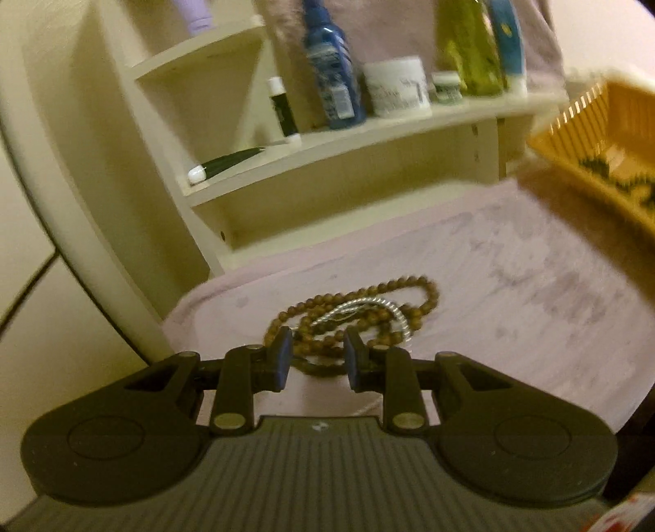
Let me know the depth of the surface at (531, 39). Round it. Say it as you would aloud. twenty-six centimetres
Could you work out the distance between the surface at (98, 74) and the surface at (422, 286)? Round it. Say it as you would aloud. forty-one centimetres
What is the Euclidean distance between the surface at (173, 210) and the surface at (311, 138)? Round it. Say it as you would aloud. twenty centimetres
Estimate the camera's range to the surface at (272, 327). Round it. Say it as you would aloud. twenty-one centimetres
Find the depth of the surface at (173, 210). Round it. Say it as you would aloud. thirty-five centimetres
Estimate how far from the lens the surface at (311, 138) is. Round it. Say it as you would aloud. twenty-seven centimetres
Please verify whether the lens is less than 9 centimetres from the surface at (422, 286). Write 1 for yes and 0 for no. 0
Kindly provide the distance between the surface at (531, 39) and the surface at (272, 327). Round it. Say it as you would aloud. forty-eight centimetres
